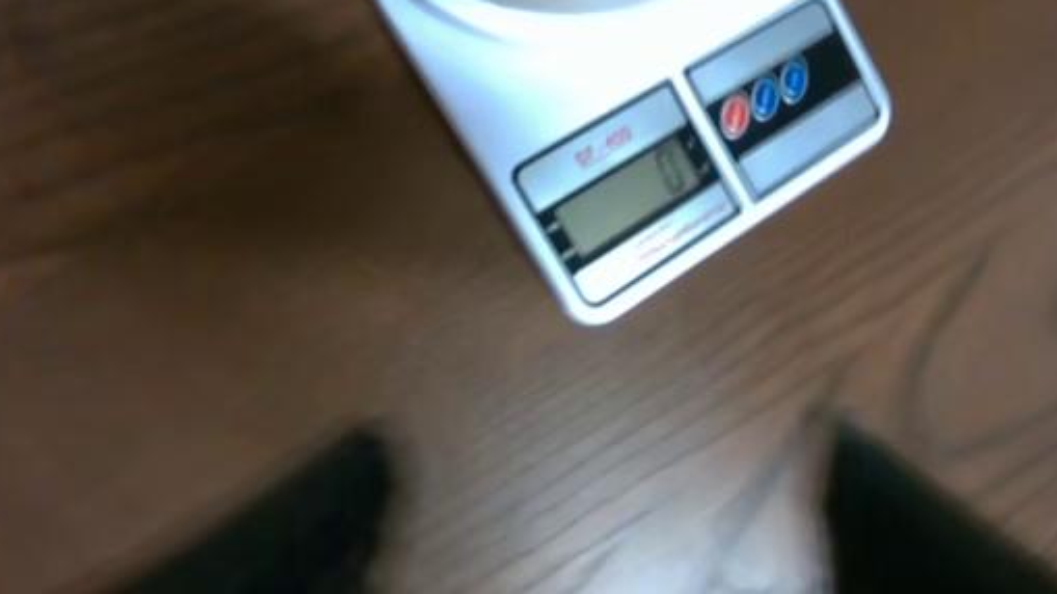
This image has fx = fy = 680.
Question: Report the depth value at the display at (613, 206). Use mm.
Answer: 233 mm

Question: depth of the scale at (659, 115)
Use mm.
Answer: 239 mm

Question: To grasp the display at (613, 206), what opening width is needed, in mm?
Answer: 19 mm

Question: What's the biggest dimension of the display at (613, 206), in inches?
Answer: 2.0 in

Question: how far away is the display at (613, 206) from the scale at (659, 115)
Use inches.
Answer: 1.4 in

